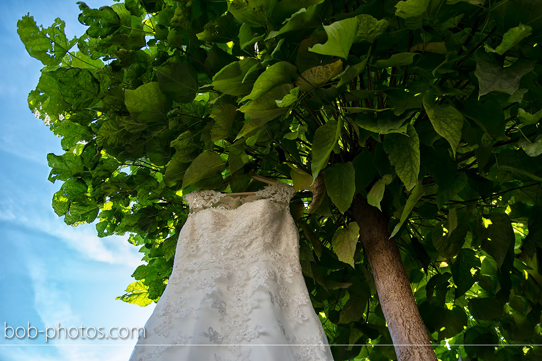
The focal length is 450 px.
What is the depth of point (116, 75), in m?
1.711
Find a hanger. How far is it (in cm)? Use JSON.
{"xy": [253, 177], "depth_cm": 187.6}
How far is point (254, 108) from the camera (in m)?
1.271
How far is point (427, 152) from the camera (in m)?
1.381
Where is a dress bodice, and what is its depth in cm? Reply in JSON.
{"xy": [233, 201], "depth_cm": 191.8}
